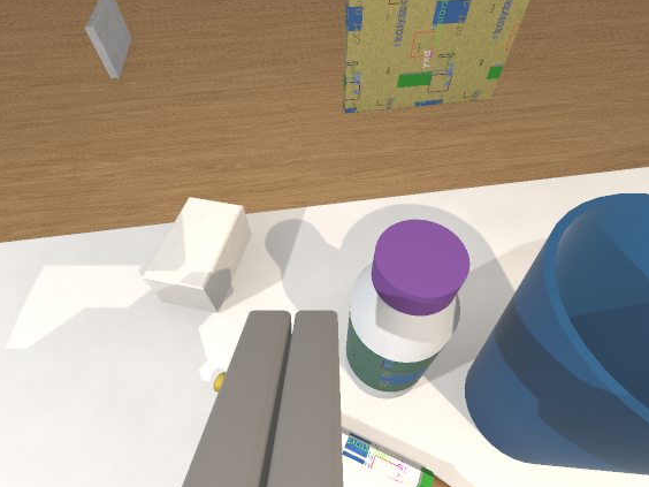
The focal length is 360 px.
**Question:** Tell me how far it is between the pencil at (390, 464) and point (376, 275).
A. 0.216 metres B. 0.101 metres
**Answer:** B. 0.101 metres

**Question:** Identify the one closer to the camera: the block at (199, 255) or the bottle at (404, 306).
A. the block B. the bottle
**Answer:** B. the bottle

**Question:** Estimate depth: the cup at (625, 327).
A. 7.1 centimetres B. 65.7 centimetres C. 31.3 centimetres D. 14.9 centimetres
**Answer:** D. 14.9 centimetres

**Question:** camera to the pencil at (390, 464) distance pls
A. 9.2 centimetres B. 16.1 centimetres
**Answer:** B. 16.1 centimetres

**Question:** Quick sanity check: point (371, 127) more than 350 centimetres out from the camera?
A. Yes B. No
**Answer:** B. No

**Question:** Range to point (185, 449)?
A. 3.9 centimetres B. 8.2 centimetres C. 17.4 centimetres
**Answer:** C. 17.4 centimetres

